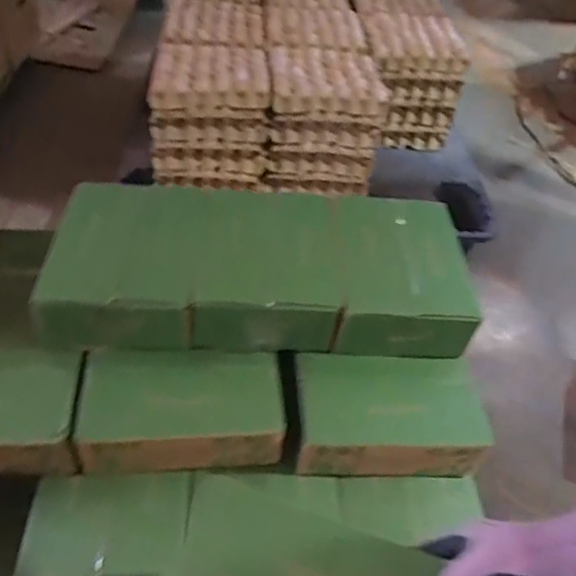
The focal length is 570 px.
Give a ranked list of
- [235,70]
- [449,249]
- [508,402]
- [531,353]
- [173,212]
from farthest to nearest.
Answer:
1. [235,70]
2. [531,353]
3. [508,402]
4. [449,249]
5. [173,212]

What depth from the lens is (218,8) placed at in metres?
2.326

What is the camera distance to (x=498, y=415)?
1.341 meters

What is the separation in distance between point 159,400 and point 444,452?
380mm

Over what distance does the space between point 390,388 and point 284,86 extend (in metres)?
1.170

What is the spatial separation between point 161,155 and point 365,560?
145.7 cm

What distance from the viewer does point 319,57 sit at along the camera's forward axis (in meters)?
1.912

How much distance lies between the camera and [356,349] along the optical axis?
2.688 feet

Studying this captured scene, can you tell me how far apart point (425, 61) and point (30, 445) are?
6.052 ft

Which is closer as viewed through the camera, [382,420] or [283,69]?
[382,420]

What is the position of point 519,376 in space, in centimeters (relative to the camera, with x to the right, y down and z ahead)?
(57.9, 22.2, 143.7)

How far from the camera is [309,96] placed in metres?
1.737

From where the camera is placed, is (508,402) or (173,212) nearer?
(173,212)

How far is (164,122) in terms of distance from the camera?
1.654m

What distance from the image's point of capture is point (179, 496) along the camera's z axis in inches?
29.46

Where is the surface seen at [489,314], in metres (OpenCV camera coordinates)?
(0.573, 0.077, 1.632)

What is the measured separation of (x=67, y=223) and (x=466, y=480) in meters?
0.693

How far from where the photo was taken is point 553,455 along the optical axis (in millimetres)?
1308

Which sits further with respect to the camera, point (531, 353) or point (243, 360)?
point (531, 353)

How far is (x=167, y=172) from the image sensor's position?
175.1cm

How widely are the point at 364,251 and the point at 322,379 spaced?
21.2 centimetres

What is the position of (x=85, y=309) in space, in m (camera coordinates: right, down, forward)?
(-0.262, 0.028, 0.739)

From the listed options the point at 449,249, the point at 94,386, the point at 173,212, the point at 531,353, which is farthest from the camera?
the point at 531,353
